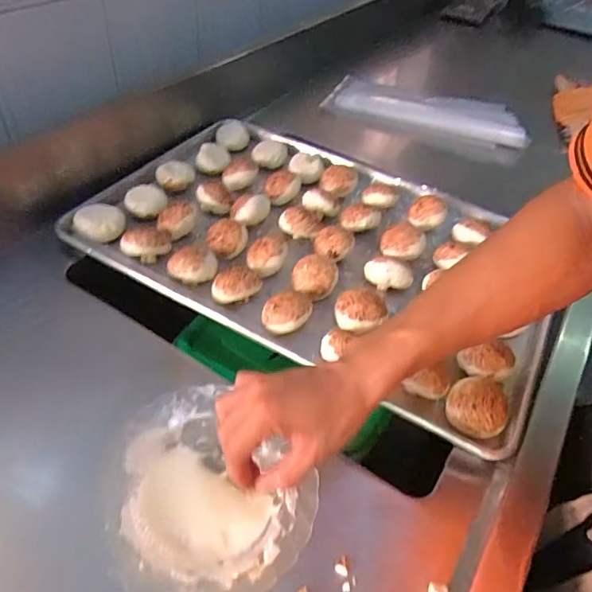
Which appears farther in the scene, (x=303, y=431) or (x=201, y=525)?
(x=201, y=525)

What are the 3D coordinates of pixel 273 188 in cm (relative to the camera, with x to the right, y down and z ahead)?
(-3.5, -16.5, 75.1)

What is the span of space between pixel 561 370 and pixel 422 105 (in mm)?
713

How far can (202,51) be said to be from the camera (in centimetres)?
113.6

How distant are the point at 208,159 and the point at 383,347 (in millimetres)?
530

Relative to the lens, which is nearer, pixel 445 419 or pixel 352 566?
pixel 352 566

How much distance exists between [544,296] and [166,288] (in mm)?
392

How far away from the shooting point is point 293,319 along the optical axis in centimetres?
54.4

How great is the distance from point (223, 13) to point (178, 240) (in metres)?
0.659

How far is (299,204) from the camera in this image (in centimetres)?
77.1

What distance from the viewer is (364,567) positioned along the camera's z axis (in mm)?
408

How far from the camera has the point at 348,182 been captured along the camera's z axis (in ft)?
2.543

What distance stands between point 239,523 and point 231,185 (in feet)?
1.695

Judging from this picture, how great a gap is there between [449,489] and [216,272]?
35.2 centimetres

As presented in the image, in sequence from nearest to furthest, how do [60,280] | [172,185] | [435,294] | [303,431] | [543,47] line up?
[303,431] < [435,294] < [60,280] < [172,185] < [543,47]

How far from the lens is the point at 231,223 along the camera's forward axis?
0.651 meters

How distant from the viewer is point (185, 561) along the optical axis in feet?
1.276

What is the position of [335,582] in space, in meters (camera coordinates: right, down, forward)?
(0.032, 0.232, 0.398)

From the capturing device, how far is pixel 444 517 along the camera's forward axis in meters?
0.451

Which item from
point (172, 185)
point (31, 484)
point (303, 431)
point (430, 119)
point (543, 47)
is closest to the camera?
point (303, 431)

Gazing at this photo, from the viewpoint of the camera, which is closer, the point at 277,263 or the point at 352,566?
the point at 352,566

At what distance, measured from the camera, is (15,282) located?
0.567m

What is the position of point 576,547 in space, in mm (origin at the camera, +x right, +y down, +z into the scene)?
(262, 236, 459)
